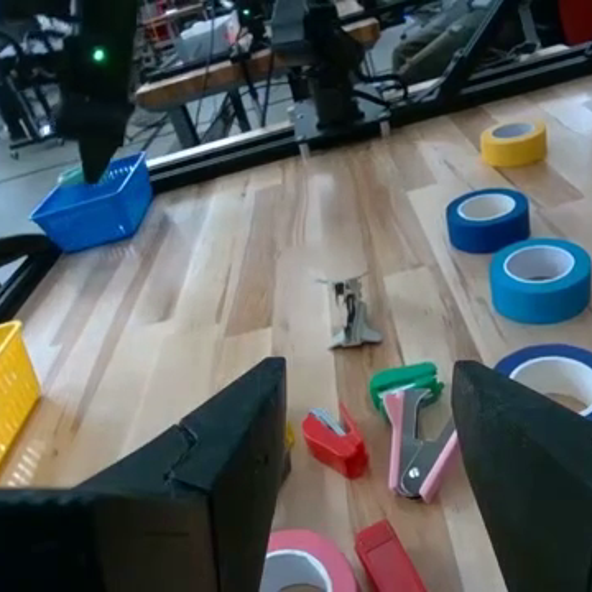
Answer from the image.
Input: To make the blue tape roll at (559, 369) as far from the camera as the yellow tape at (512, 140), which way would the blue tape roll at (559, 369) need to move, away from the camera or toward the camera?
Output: away from the camera
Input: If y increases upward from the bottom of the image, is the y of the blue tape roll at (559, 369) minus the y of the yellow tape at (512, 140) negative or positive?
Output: negative
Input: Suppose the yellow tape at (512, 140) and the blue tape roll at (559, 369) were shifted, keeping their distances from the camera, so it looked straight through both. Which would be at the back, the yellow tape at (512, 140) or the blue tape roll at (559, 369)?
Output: the yellow tape
